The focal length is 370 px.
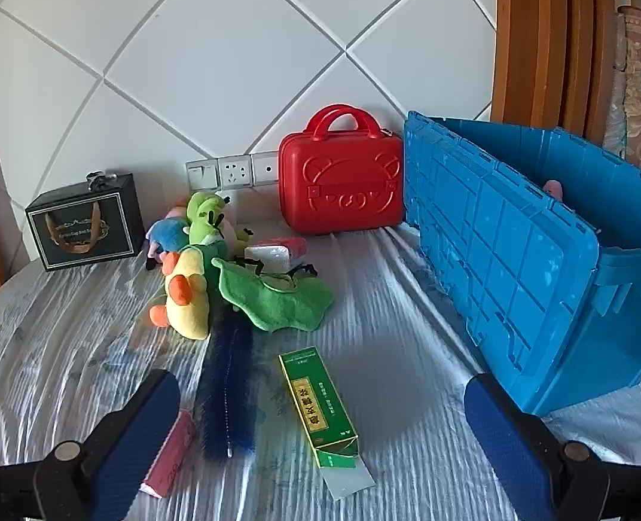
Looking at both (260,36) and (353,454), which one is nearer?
(353,454)

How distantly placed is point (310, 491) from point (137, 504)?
0.211 m

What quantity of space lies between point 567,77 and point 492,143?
47.3cm

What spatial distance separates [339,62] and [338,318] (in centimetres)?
62.5

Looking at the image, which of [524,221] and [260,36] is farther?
[260,36]

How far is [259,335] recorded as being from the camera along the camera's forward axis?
59.5cm

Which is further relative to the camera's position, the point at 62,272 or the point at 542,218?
the point at 62,272

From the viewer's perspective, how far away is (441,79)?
0.901m

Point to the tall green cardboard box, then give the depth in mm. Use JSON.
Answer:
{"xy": [317, 408], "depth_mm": 411}

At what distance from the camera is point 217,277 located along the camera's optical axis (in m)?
0.619

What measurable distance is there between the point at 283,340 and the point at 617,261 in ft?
1.586

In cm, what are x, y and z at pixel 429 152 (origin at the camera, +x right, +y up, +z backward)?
(18.2, 18.2, -58.5)

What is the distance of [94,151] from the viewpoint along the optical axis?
2.525 ft

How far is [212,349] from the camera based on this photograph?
55.0 centimetres

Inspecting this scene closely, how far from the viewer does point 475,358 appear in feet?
1.713

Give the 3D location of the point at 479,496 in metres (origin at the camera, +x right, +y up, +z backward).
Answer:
(0.189, -0.278, -0.342)

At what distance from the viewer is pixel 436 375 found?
0.512m

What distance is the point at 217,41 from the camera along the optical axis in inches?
28.73
